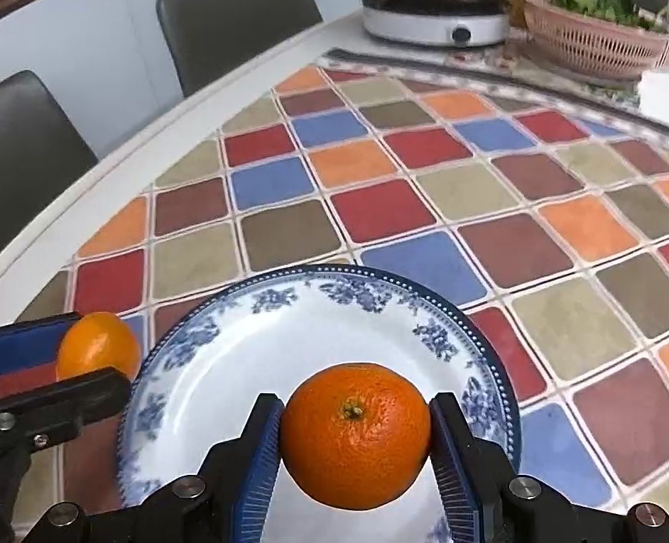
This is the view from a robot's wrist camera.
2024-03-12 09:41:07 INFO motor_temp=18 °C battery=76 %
<question>How far does the spot at (356, 435) lie from the point of view of this shot?</question>
<answer>9.9 centimeters.</answer>
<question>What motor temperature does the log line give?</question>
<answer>The log line gives a motor temperature of 18 °C.</answer>
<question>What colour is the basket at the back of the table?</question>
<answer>The basket is pink.</answer>
<question>Judging from the image, how far is the plate at (206, 366) from the spot at pixel (138, 499)?</question>
<answer>9.1 centimeters.</answer>
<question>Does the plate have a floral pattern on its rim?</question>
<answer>Yes, the plate has a floral pattern around its rim.</answer>
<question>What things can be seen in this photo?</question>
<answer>I can see two orange fruits, a blue-and-white plate, black gripper parts, a table with a colourful checked cover, dark chairs, a pink basket with greens in it, and a silver and black appliance.</answer>
